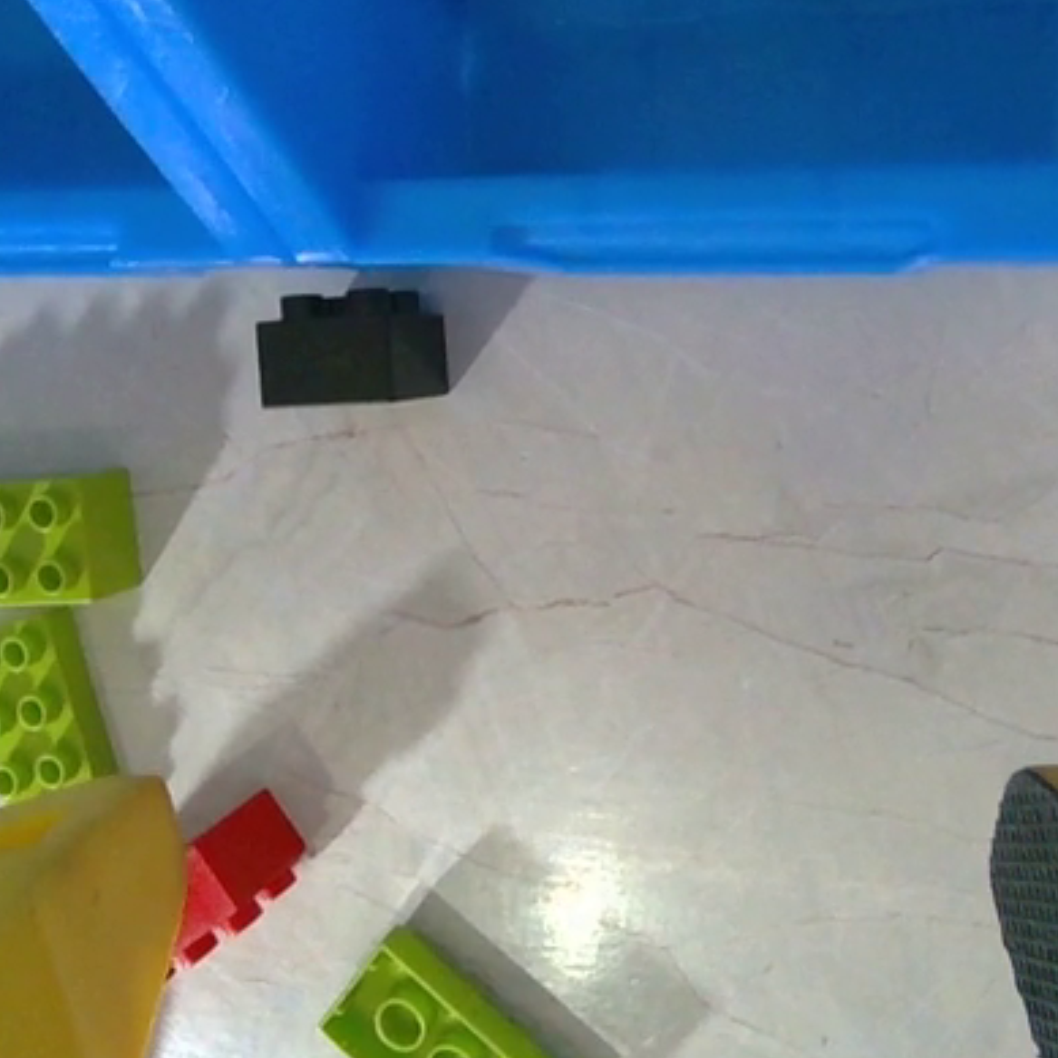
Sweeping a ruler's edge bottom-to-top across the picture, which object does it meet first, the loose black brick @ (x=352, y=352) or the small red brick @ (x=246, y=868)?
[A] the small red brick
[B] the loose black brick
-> A
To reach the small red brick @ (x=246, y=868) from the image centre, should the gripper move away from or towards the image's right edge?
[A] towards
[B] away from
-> B
